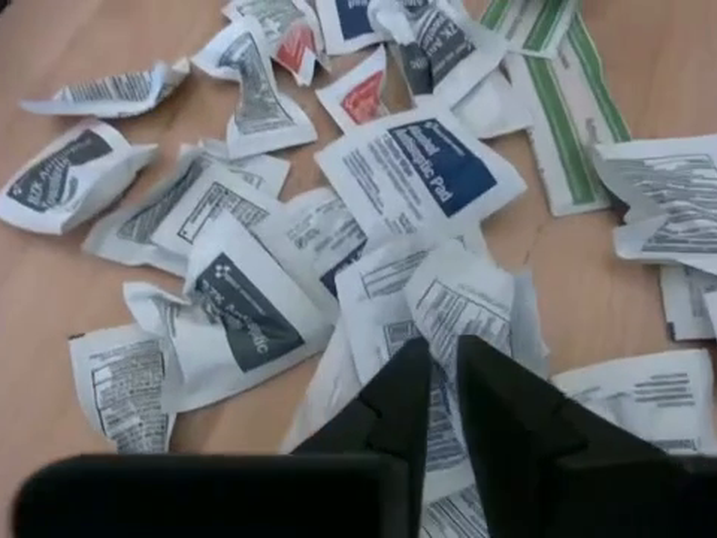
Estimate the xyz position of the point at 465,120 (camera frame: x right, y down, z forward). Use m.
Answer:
(0.037, -0.052, 0.167)

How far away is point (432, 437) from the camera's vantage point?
12.4 cm

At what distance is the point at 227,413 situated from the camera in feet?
0.47

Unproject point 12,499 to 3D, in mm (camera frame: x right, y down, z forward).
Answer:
(-97, 65, 143)

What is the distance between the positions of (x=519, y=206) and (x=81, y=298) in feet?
0.48

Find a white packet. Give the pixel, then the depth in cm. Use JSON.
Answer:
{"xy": [454, 323], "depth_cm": 12.2}

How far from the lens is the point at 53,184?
180mm

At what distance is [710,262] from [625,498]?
11.9cm

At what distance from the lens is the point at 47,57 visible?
0.22m

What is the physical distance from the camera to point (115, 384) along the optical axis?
0.15 meters

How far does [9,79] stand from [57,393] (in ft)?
0.47

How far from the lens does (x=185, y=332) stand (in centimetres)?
14.6

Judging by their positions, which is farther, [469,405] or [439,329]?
[439,329]

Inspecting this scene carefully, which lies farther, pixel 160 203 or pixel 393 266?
pixel 160 203

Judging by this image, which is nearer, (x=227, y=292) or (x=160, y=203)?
(x=227, y=292)

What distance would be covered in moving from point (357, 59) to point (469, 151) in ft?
0.22

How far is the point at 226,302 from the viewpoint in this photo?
0.480 ft

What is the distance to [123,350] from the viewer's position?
0.502 ft
